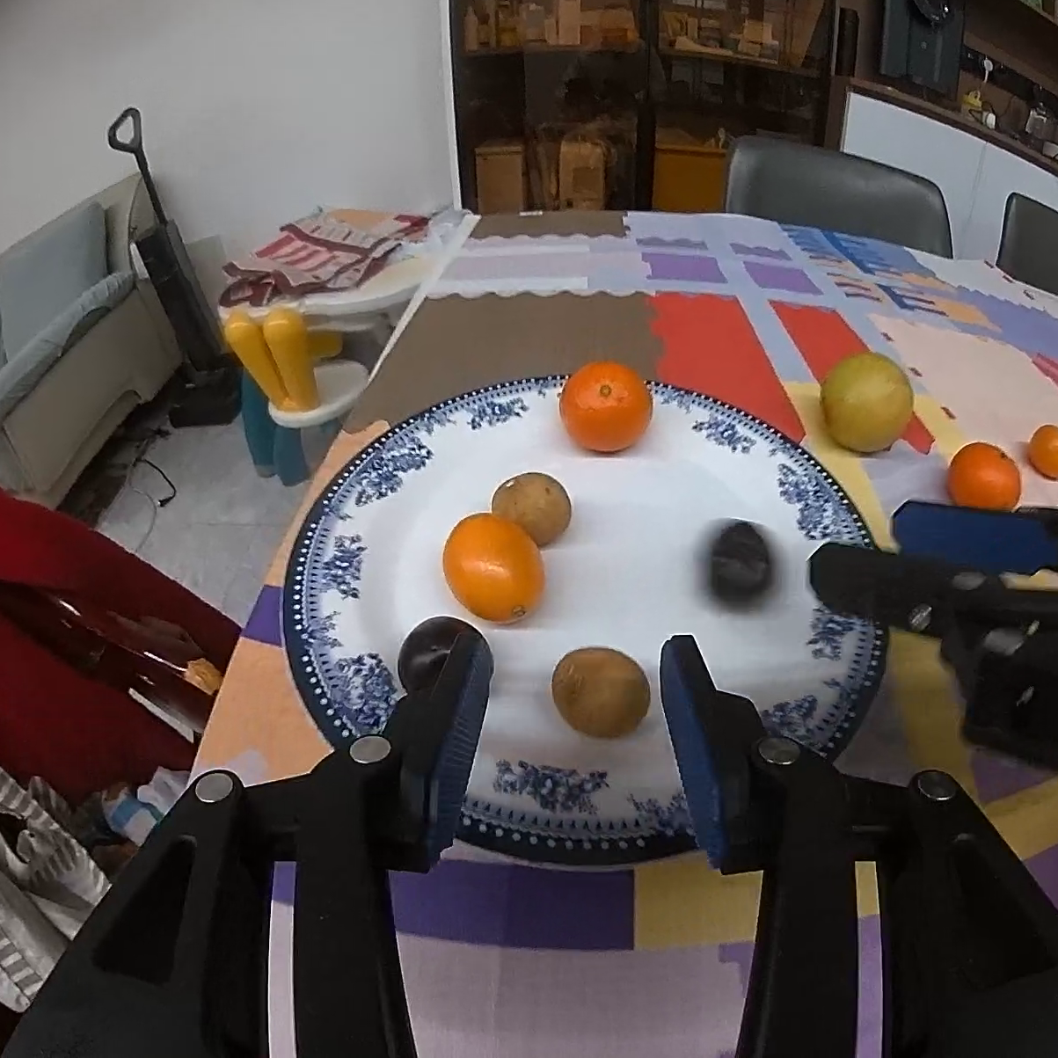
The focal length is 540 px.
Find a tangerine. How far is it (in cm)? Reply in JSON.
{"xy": [494, 575], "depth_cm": 16.0}
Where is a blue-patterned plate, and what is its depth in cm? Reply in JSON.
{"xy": [553, 793], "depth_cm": 12.7}
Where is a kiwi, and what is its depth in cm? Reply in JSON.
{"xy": [597, 686], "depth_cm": 13.4}
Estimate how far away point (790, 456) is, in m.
0.23
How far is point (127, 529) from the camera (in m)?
1.18
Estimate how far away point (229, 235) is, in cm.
133.0
